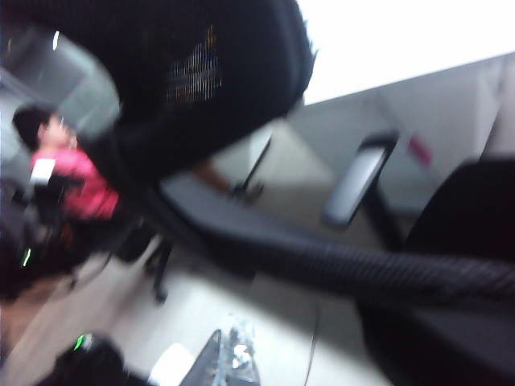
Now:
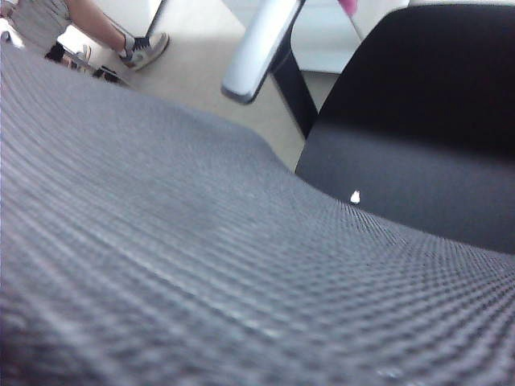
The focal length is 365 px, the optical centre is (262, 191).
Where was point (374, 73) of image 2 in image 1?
[452, 210]
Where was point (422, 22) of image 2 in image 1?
[490, 170]
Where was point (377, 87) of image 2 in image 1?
[457, 221]
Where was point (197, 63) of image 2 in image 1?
[287, 202]
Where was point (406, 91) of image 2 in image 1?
[485, 225]
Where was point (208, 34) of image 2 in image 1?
[298, 179]
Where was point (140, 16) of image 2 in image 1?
[242, 165]
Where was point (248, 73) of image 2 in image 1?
[342, 206]
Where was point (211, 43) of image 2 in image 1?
[300, 186]
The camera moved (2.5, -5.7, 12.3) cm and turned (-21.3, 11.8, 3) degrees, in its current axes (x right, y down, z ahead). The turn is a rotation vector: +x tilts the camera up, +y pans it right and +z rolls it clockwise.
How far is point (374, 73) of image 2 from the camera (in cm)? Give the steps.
In image 1: (452, 210)
Lens distortion: small
Corrected for the turn = (452, 210) rotated by (21.3, -11.8, -3) degrees = (369, 66)
Parallax in y = 66 - 73 = -7 px, too small to triangulate
Depth by eye ~ 65.4 cm
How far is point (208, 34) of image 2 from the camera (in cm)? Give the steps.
In image 1: (298, 179)
Lens distortion: small
Corrected for the turn = (298, 179) rotated by (21.3, -11.8, -3) degrees = (217, 34)
Parallax in x = 217 - 208 = 9 px, too small to triangulate
Depth by eye ~ 181.5 cm
